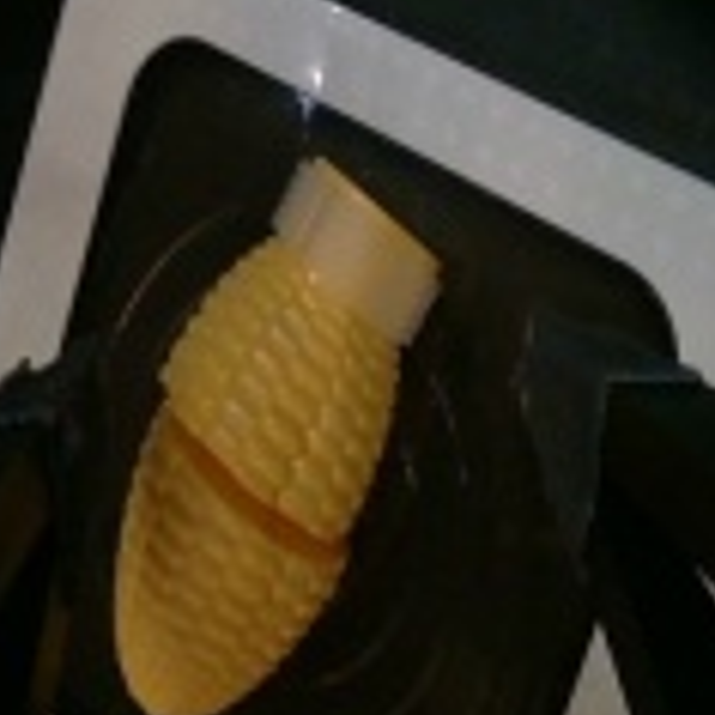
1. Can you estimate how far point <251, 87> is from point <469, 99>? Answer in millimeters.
The distance separating point <469, 99> and point <251, 87> is roughly 42 mm.
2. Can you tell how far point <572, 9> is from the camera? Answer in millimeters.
Point <572, 9> is at a depth of 169 mm.
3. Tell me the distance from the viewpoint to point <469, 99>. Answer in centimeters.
The estimated depth of point <469, 99> from the camera is 16.3 cm.
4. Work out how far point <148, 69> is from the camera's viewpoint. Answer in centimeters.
Measured from the camera, point <148, 69> is 18.4 cm away.
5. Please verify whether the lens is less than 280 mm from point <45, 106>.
Yes.
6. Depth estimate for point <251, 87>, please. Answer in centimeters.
Seen from the camera, point <251, 87> lies at a depth of 17.8 cm.
